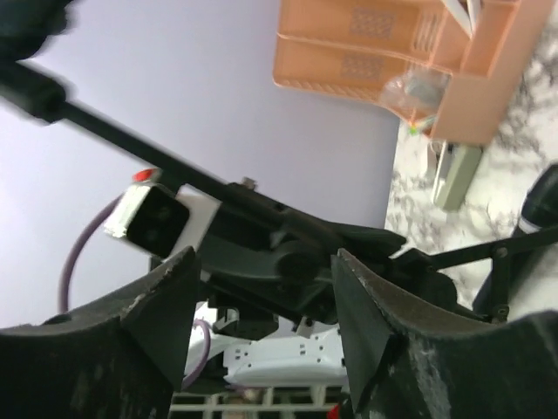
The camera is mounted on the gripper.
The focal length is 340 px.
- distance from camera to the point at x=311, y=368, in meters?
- Its depth is about 0.521 meters.
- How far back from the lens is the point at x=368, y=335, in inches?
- Close to 3.6 inches.
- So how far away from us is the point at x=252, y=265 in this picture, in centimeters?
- Around 20.6 centimeters.
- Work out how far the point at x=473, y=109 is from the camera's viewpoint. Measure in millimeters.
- Approximately 430 millimeters.
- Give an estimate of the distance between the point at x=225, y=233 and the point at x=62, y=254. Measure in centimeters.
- They're about 70.6 centimeters apart.
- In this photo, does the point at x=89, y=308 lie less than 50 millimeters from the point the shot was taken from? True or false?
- False
